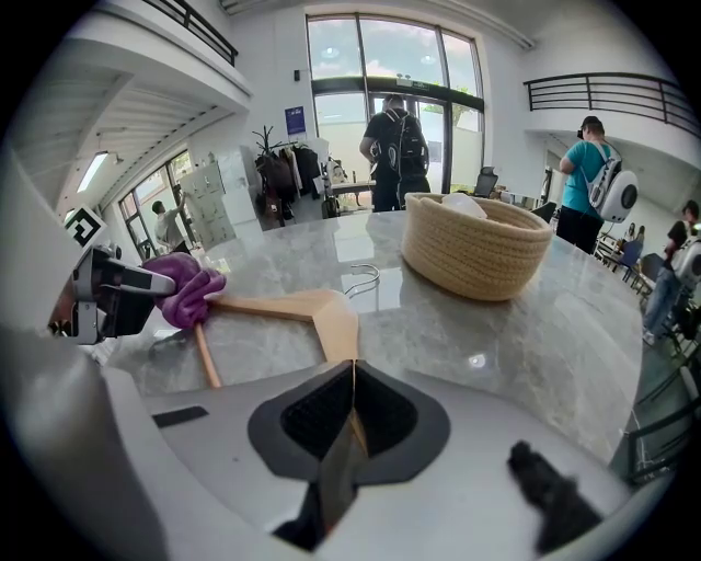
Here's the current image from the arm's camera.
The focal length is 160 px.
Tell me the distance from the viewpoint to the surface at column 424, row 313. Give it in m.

The surface at column 424, row 313 sits about 0.164 m away.

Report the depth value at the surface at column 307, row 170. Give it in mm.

About 2225 mm.

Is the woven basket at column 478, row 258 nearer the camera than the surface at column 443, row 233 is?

yes

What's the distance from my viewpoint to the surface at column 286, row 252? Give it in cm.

The surface at column 286, row 252 sits about 33.4 cm away.

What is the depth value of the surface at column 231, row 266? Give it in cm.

Looks like 31.2 cm.

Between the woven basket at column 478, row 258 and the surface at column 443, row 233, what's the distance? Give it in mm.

I'd say 42 mm.

